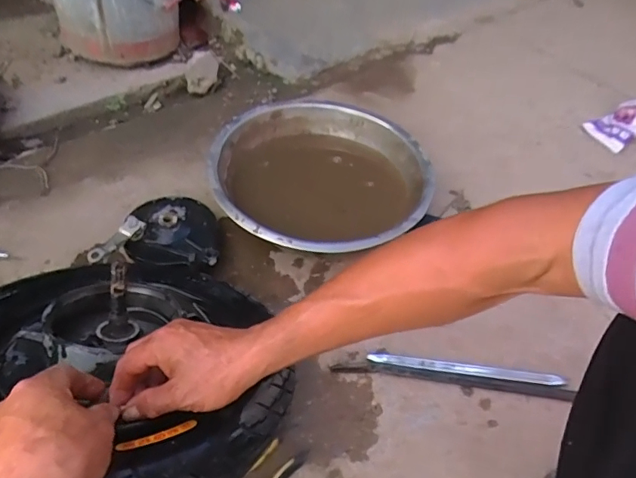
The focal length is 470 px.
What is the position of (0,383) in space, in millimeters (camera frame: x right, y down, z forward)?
(-305, 138, 451)

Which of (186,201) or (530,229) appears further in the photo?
(186,201)

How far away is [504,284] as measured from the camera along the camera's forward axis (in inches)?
12.70

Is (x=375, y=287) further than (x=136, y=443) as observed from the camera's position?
No

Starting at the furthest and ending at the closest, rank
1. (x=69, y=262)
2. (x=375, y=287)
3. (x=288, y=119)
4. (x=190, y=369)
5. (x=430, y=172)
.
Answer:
(x=288, y=119)
(x=430, y=172)
(x=69, y=262)
(x=190, y=369)
(x=375, y=287)

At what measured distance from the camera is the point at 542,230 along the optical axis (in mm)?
304

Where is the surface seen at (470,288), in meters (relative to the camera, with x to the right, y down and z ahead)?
(0.107, 0.035, 0.329)

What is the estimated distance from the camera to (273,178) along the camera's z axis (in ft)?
3.049

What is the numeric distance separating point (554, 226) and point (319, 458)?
0.427m

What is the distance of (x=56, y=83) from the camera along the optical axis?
1087 mm

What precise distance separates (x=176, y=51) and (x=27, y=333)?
92.8cm

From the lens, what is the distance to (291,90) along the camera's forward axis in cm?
118.9

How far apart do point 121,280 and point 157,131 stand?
628 millimetres

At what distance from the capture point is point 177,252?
73.3cm

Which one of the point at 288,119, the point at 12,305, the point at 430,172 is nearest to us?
the point at 12,305

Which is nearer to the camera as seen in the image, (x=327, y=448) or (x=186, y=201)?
(x=327, y=448)

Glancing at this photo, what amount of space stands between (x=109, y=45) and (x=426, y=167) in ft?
2.643

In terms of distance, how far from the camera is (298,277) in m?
0.768

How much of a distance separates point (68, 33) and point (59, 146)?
1.126 ft

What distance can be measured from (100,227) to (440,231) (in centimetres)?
64.8

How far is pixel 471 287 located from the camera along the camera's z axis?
1.077 feet

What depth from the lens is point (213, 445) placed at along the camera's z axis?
1.346ft

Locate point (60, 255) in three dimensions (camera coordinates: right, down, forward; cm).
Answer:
(-41.8, 2.6, 76.4)
